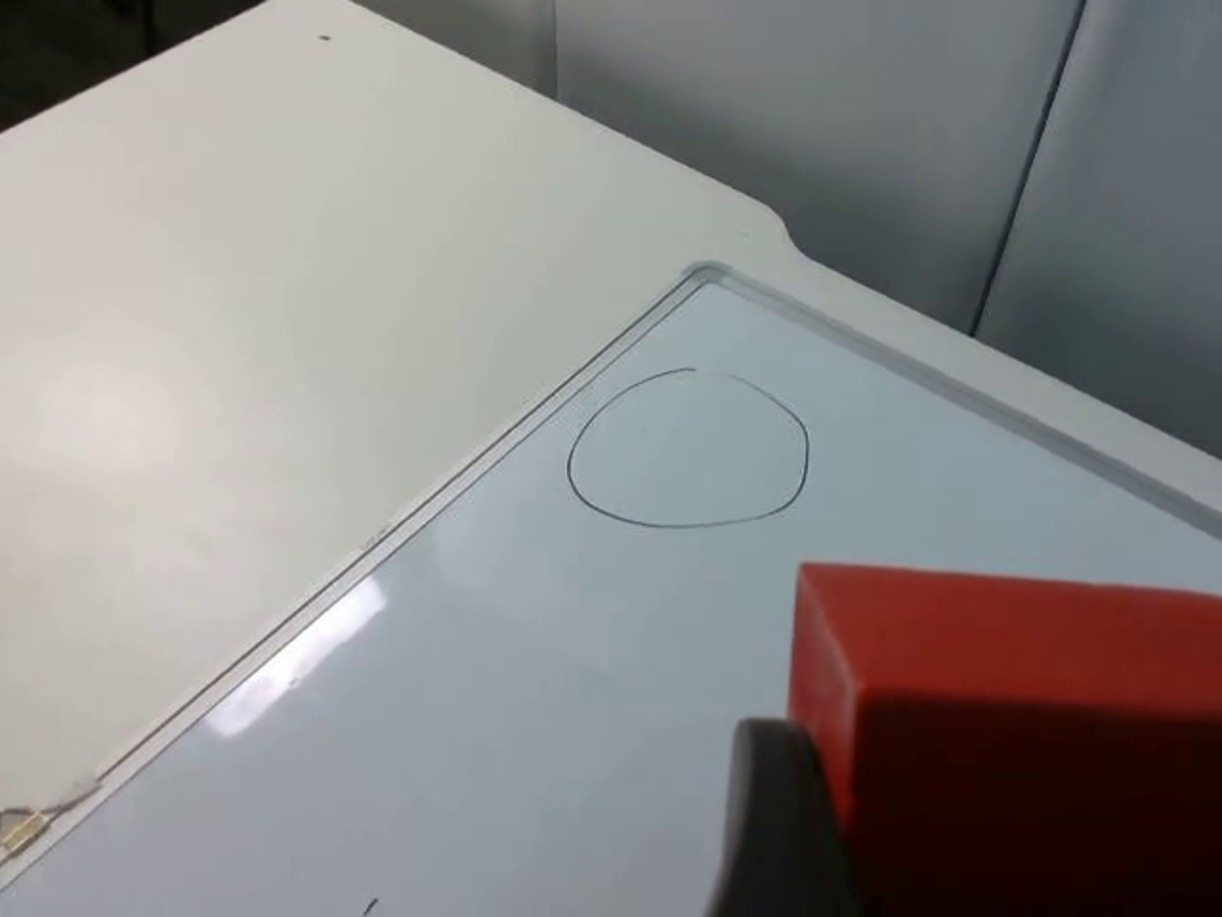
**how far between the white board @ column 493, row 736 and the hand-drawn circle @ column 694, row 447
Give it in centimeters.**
20.7 centimeters.

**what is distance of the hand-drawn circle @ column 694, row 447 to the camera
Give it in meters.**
0.656 meters.

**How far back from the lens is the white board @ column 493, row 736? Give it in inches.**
21.3 inches.

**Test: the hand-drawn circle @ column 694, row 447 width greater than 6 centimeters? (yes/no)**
Yes.

